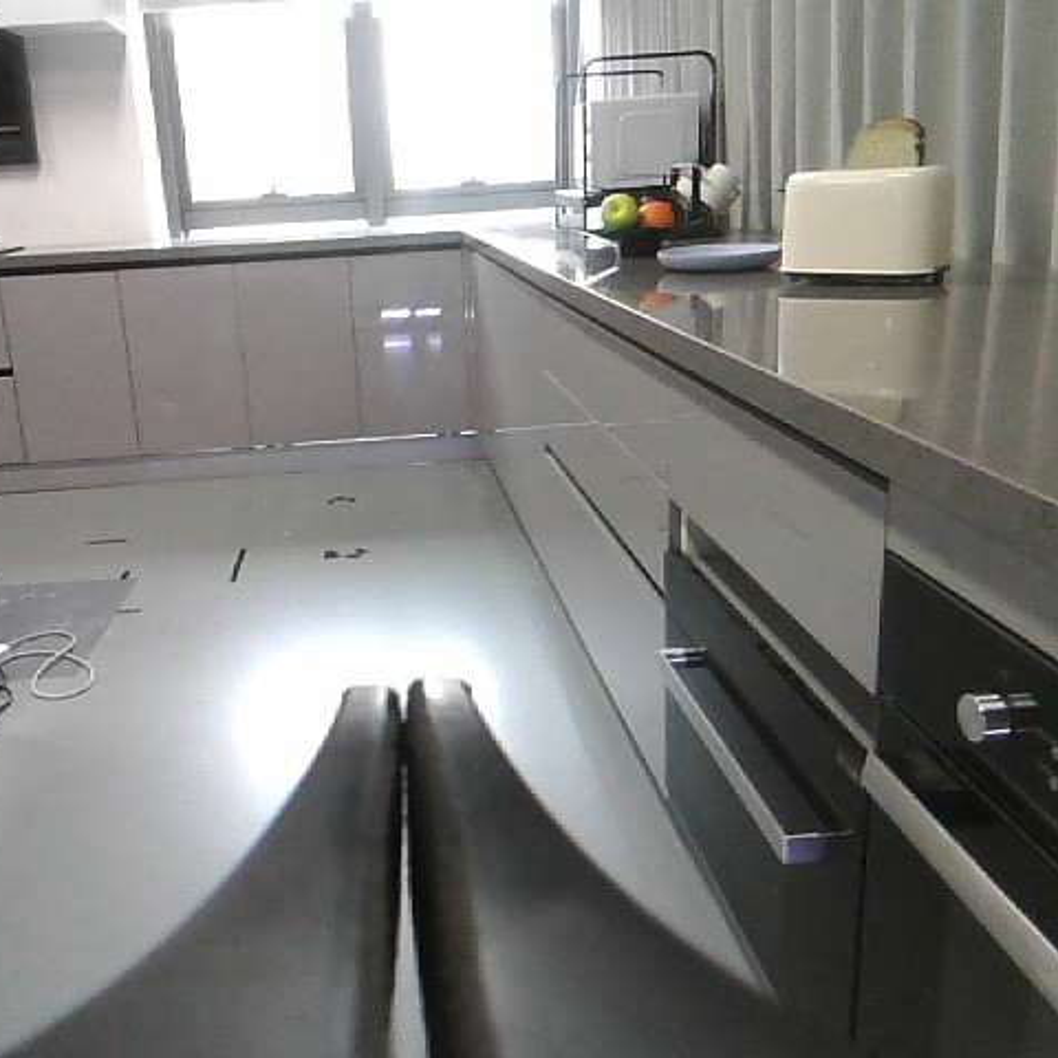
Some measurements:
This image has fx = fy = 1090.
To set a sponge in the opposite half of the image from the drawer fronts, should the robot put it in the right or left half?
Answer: left
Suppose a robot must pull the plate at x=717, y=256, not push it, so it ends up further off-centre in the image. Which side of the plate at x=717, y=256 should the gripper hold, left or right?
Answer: right
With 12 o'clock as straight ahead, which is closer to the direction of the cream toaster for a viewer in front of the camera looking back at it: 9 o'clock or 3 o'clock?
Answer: 9 o'clock
